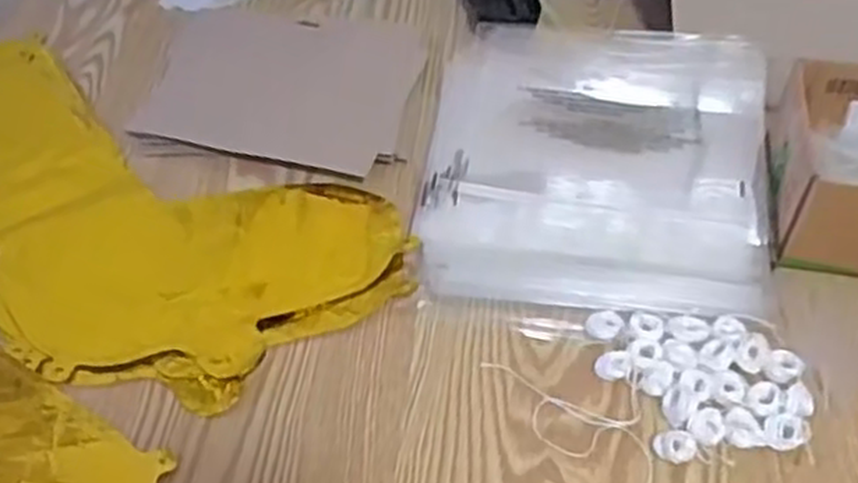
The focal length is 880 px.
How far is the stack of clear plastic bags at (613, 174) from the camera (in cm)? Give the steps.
Endpoints: (424, 174), (764, 174)
Physical size ≈ 23.3 cm
Apparent size = 764 − 424 = 340 px
Distance from the camera = focal length × physical size ÷ apparent size = 880 × 23.3 ÷ 340 = 60.3 cm
